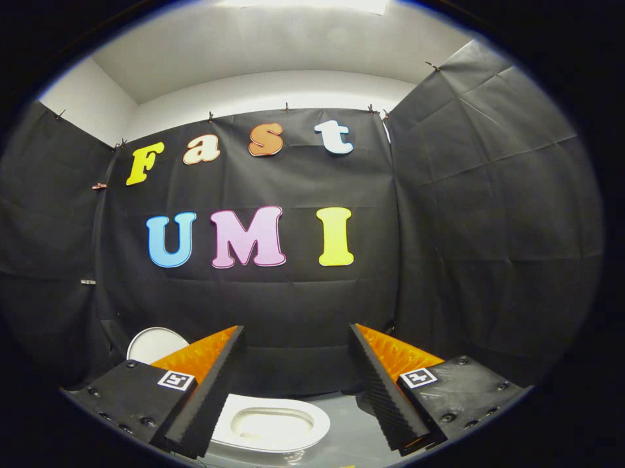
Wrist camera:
Would the spot at (x=181, y=155) be more than 2 metres from the camera in this shot?
A. Yes B. No
Answer: B
For this image, determine the depth of the spot at (x=200, y=214).
A. 1.00 metres B. 0.46 metres C. 0.10 metres D. 0.21 metres
Answer: A
Could you check if the spot at (x=297, y=257) is closer to the camera than 2.2 metres?
A. No B. Yes
Answer: B
Which object has the greater depth, the spot at (x=258, y=376) or the spot at (x=323, y=109)?
A. the spot at (x=323, y=109) B. the spot at (x=258, y=376)
Answer: A
what depth is the spot at (x=374, y=197) at
A. 0.18 metres B. 1.07 metres C. 0.59 metres D. 0.32 metres
Answer: B
At what distance from the camera does the spot at (x=386, y=152) appear?
A. 0.53 metres B. 1.13 metres
Answer: B
I want to know how far the spot at (x=386, y=152) is from the spot at (x=323, y=109).
A. 1.55 metres B. 0.92 metres C. 0.32 metres D. 0.54 metres
Answer: D
